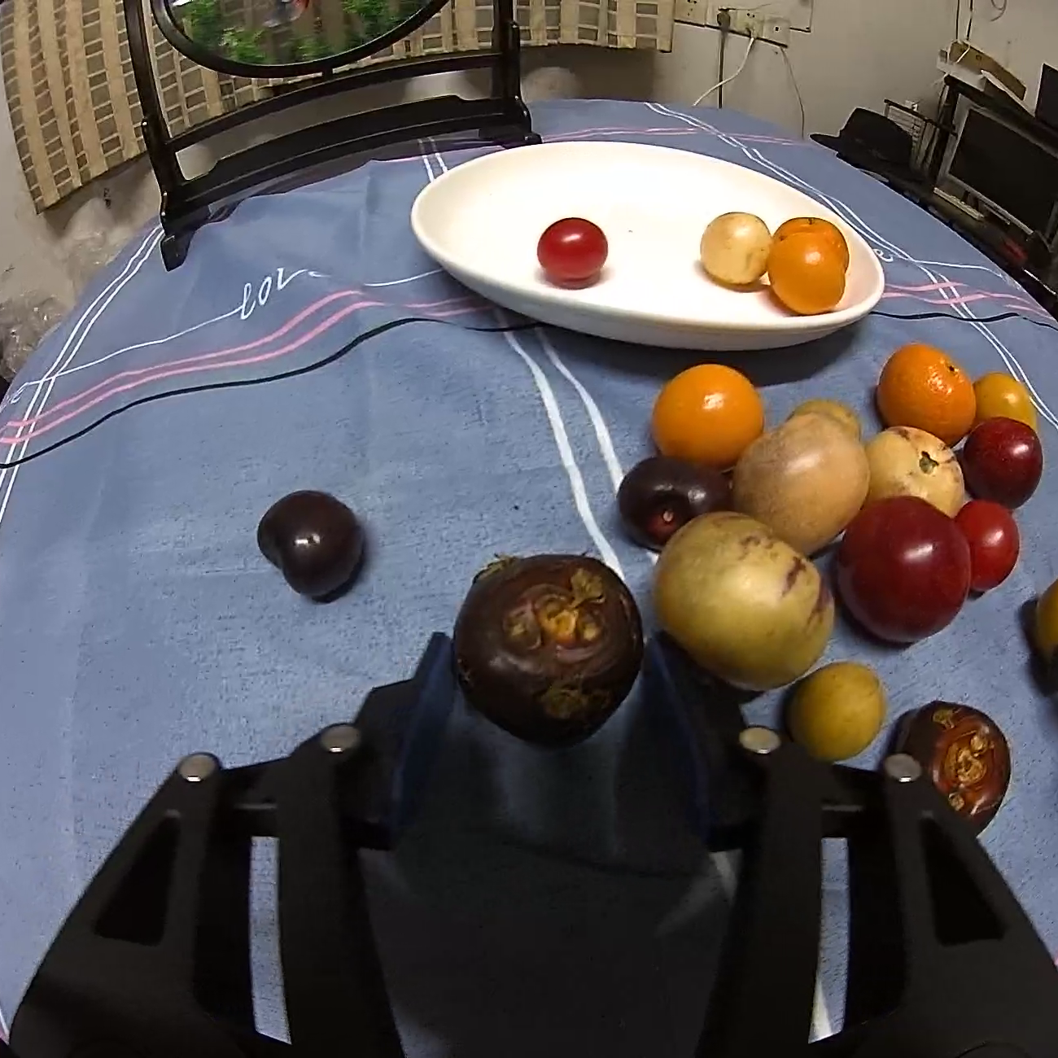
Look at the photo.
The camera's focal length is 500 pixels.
[request] If the picture were rotated 90 degrees to the left, would the lone dark plum sit below or above the dark purple mangosteen?
[reply] below
[request] Would a gripper starting at the left edge of the image have less or more risk of hitting the lone dark plum than one at the right edge?
[reply] more
[request] Seen from the reverse side of a transparent slide of this photo, which side of the dark purple mangosteen is the pale yellow-green melon-like fruit @ <739, 598> on: right or left?
[reply] left
